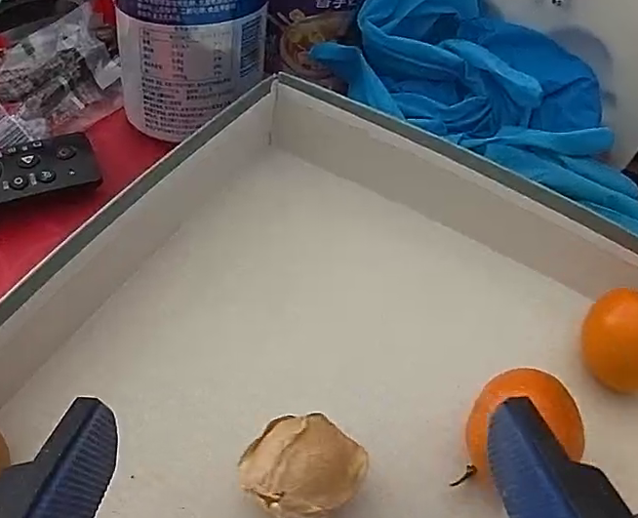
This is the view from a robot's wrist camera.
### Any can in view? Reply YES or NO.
YES

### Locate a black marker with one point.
I can't see the black marker here.

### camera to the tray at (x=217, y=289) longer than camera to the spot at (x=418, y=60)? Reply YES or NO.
NO

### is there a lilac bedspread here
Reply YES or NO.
NO

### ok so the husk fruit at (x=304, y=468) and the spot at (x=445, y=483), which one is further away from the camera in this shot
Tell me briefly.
The spot at (x=445, y=483) is farther.

